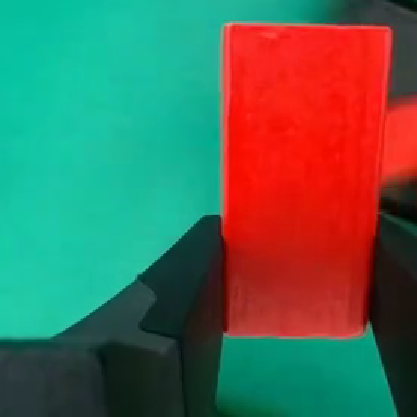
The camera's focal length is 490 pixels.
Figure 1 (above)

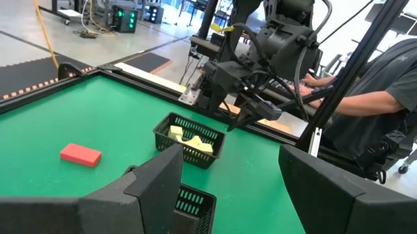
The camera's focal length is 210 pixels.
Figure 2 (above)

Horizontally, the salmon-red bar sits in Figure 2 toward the left.
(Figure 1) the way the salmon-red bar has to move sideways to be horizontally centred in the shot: left.
